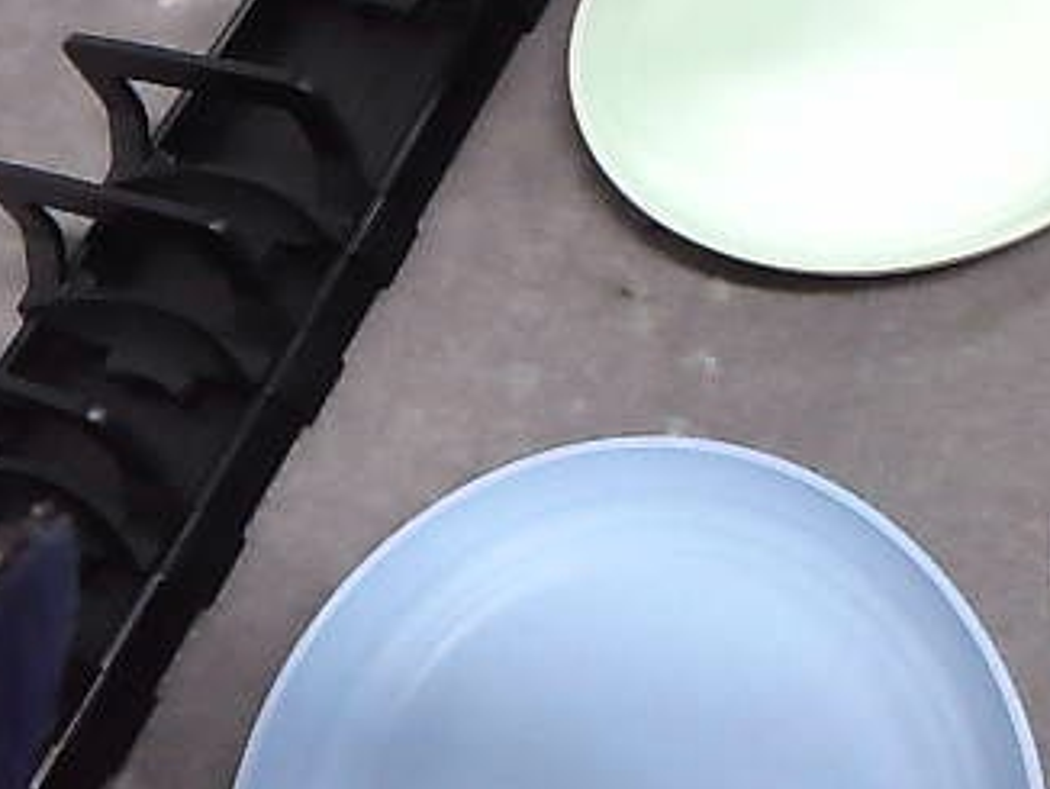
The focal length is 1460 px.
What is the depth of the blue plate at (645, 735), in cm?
36.3
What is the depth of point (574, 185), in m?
0.48
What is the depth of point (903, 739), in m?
0.35
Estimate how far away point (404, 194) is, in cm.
48.4
